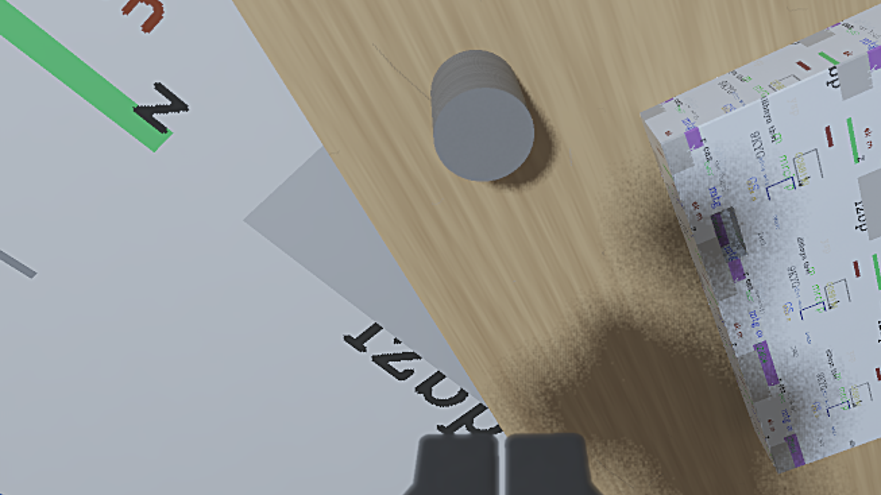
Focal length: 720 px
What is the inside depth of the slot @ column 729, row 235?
0.3 in.
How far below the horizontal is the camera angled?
58°.
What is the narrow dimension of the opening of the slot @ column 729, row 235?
0.3 in.
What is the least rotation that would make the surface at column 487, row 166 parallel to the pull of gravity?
90°.
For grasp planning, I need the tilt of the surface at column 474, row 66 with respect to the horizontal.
90°.
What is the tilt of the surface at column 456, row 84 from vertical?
0°.
